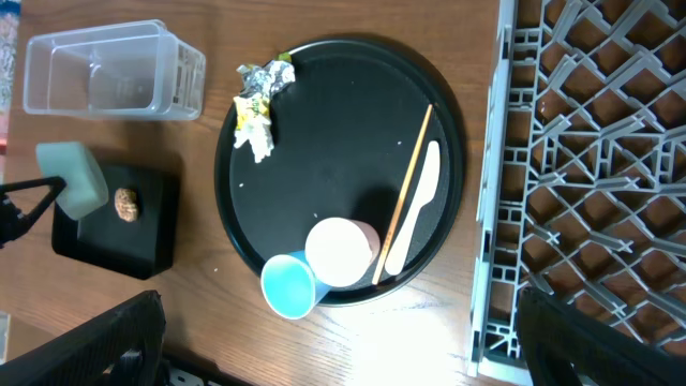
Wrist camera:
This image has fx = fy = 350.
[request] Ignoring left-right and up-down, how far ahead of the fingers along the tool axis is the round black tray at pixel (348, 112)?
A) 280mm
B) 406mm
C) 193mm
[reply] B)
